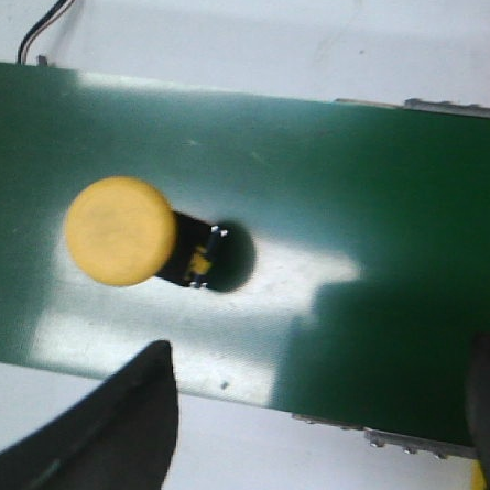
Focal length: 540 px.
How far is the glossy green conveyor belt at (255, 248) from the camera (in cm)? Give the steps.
Real span ≈ 14.1 cm
Edge pixels: (239, 400), (271, 98)
Span in pixels = √((271 - 239)² + (400 - 98)²) = 304 px
Depth = focal length × real span / span in pixels = 540 × 14.1 / 304 = 25.0 cm
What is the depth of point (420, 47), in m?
0.33
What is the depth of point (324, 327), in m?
0.25
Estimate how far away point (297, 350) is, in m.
0.25
